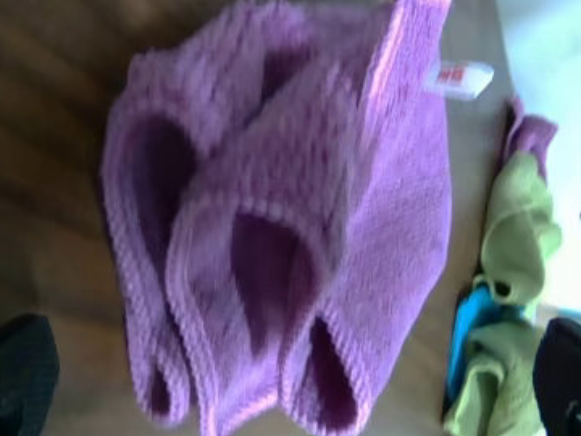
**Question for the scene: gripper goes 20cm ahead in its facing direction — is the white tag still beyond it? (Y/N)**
N

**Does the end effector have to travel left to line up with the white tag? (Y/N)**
N

